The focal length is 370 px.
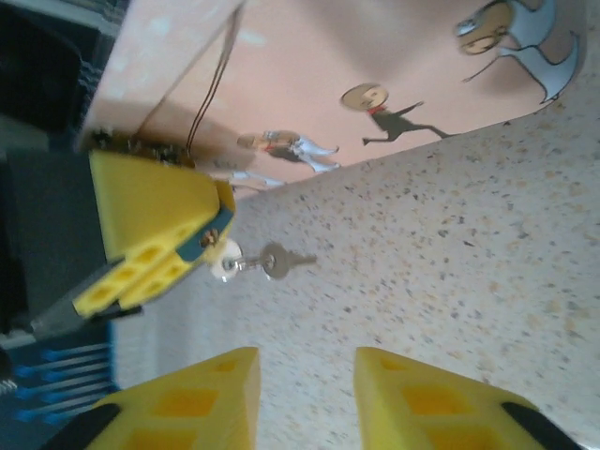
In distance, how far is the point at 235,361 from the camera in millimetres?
82

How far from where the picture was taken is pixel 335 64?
81 mm

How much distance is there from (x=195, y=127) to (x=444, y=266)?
0.376ft

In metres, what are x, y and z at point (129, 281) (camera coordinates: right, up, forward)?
(-0.060, -0.019, 0.128)

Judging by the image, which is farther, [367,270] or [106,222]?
[367,270]

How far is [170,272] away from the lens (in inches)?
5.91

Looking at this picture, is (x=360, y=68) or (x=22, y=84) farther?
(x=22, y=84)

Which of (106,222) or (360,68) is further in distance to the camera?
(106,222)

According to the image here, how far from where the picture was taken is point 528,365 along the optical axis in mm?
132

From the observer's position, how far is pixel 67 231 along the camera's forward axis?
112 millimetres

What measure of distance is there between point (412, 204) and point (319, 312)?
8.9 cm

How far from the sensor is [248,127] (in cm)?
11.4

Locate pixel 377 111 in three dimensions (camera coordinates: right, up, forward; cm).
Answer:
(2.0, 3.2, 9.9)

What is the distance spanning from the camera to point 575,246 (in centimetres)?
12.1

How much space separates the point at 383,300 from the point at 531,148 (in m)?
0.093

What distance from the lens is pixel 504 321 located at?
139mm

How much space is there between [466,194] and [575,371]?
0.237 feet

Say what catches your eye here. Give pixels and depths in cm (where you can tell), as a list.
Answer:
- small silver key (278, 263)
- small blue padlock (200, 244): 13.4 cm
- pink box (319, 75): 8.6 cm
